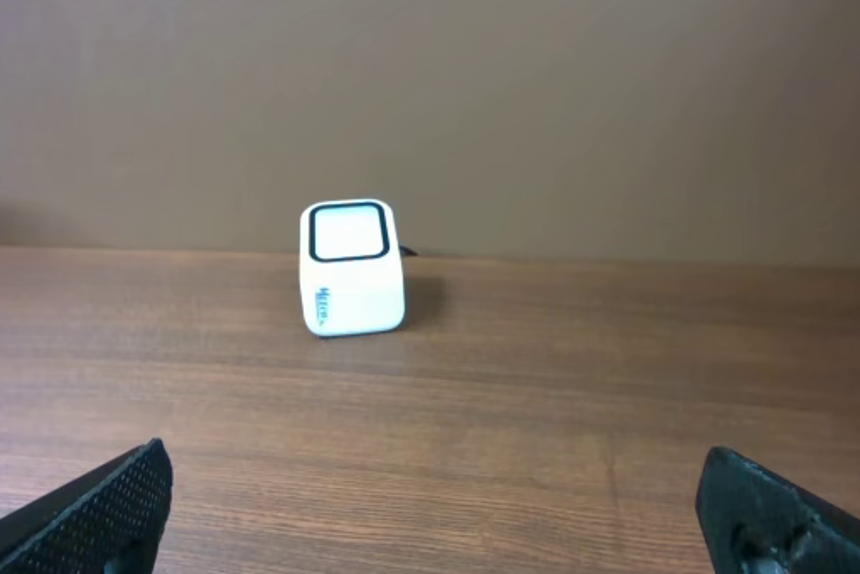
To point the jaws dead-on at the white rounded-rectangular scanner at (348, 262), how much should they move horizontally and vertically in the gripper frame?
left 7.9 cm, then down 12.2 cm
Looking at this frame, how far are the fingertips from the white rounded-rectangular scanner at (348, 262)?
39.8 cm
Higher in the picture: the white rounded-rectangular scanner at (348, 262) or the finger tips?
the white rounded-rectangular scanner at (348, 262)
